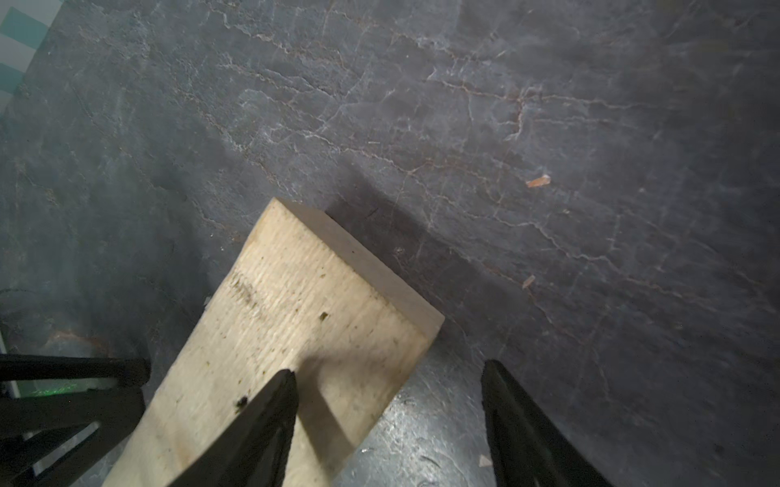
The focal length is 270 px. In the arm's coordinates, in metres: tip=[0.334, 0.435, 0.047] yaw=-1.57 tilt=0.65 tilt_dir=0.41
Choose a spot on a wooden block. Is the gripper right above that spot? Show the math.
Wooden block: at (313, 310)
Where the gripper would land: (398, 393)
Error right in the picture ≈ -0.027 m
Error up in the picture ≈ 0.027 m
Picture right, in the arm's axes = (cos(yaw), sin(yaw)) = (cos(-1.57), sin(-1.57)) = (0.001, -1.000)
Picture up, in the arm's axes = (-sin(yaw), cos(yaw)) = (1.000, 0.001)
Move = error right · picture right + error up · picture up = -0.027 · (0.001, -1.000) + 0.027 · (1.000, 0.001) = (0.027, 0.027) m
Target = tip + move = (0.334, 0.435) + (0.027, 0.027) = (0.361, 0.462) m
Length of the move = √(0.027² + 0.027²) = 0.038 m
Lined up (within 0.02 m)? 0.038 ≥ 0.02, so no
